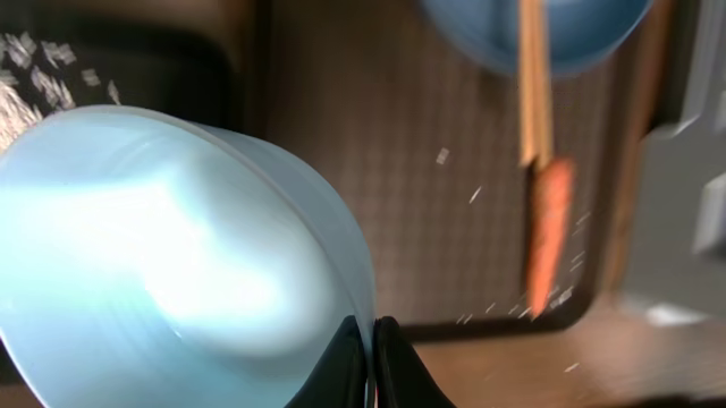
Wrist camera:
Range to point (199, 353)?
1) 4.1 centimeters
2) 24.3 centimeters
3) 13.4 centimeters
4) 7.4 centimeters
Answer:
3
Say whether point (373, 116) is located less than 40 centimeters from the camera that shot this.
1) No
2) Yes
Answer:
2
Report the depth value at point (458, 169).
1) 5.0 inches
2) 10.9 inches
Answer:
2
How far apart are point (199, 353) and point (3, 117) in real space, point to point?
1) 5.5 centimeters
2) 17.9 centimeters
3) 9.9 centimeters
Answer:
2
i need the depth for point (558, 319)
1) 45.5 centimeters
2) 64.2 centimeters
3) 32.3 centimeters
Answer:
3
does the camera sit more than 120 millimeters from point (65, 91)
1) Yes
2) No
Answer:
1
